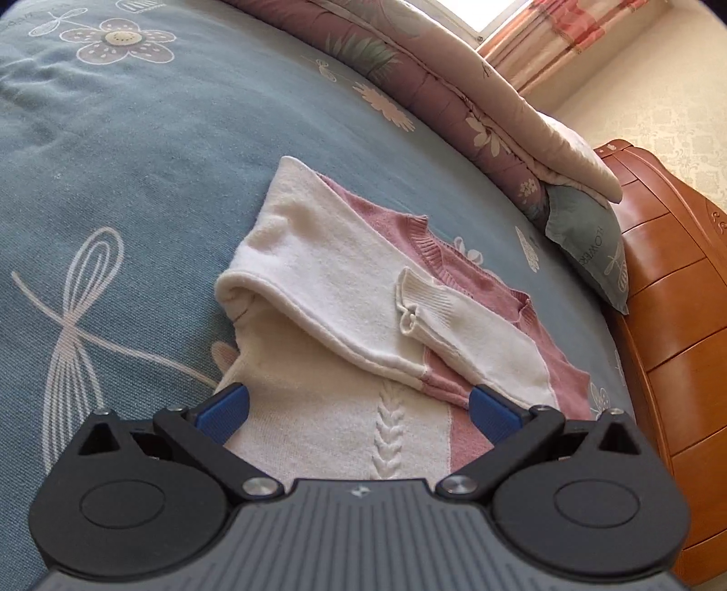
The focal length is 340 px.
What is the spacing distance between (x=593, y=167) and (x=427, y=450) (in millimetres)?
945

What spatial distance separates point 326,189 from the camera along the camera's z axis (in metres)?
0.260

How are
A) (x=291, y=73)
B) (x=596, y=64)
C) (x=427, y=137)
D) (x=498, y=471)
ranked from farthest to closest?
(x=596, y=64) > (x=427, y=137) > (x=291, y=73) > (x=498, y=471)

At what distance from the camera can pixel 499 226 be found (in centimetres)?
56.4

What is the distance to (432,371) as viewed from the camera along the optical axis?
0.223 metres

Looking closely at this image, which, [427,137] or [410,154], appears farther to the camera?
[427,137]

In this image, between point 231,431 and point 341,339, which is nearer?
point 231,431

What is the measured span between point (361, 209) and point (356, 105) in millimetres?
282

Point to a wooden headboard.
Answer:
(673, 346)

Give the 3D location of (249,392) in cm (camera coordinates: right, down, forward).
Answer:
(-5.1, 4.0, 14.9)

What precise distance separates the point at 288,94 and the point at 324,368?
34.9 cm

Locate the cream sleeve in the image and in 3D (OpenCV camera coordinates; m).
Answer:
[344,292], at (-0.010, -0.010, 0.228)

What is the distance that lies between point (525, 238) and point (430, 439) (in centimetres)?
57.9

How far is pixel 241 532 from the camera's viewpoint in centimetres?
4.5

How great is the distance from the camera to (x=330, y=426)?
6.73 inches

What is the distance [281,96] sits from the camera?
1.122 feet

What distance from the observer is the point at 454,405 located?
23.7 cm

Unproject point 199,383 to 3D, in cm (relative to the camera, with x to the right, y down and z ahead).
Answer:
(-7.5, 3.6, 14.4)

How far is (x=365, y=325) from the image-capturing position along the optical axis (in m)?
0.223
